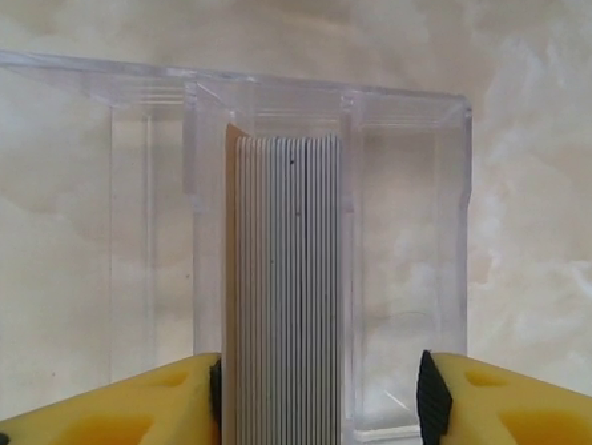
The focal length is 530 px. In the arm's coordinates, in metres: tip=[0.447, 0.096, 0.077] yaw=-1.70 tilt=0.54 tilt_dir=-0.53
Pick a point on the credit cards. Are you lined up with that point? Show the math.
Credit cards: pixel (284, 296)
Spot straight below the gripper: (328, 378)
Offset right in the image ≈ -0.009 m
Offset up in the image ≈ 0.016 m
Image right, in the arm's axes = (cos(yaw), sin(yaw)) = (cos(-1.70), sin(-1.70)) = (-0.129, -0.992)
Image up, in the arm's axes = (-sin(yaw), cos(yaw)) = (0.992, -0.129)
Move = offset right × image right + offset up × image up = -0.009 × (-0.129, -0.992) + 0.016 × (0.992, -0.129) = (0.017, 0.007) m
New position = tip + move = (0.447, 0.096) + (0.017, 0.007) = (0.464, 0.103) m
Length of the move = √(0.017² + 0.007²) = 0.018 m
Lined up (within 0.02 m)? 0.018 < 0.02, so yes
